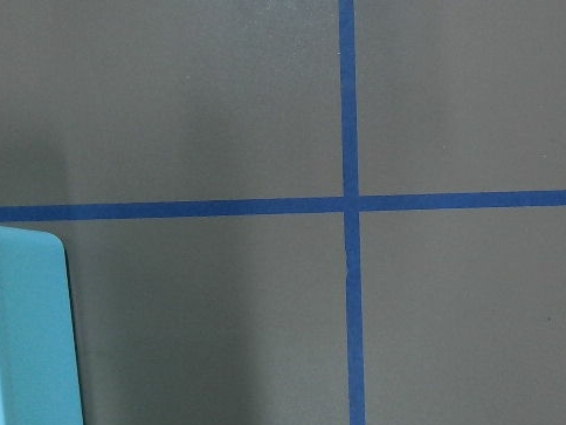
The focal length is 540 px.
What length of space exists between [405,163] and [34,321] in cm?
23.3

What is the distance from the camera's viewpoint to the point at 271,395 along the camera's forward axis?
1.146 feet

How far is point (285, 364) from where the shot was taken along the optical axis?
34.9cm

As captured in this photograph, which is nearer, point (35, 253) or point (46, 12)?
point (35, 253)

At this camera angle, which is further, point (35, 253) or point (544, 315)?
point (544, 315)

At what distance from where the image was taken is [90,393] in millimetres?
356

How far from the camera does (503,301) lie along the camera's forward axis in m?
0.340

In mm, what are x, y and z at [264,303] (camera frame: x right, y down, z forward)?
(-11, 58, 349)

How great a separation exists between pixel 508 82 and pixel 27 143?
1.023ft

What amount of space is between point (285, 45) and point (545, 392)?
0.278 metres

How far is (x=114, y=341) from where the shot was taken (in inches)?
13.96

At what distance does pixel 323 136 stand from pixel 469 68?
0.104m

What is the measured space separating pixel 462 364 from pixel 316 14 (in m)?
0.243

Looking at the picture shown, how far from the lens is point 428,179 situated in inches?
13.43

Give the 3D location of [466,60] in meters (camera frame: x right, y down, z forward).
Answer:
(0.118, -0.098, 0.338)

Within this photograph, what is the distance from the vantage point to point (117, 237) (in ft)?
1.159

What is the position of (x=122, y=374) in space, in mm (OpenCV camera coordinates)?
(-102, 103, 355)

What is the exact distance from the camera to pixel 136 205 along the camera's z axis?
0.352 metres

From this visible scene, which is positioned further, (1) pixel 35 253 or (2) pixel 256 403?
(2) pixel 256 403

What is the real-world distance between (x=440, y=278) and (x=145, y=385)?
0.658ft

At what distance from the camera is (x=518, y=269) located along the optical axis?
339 mm
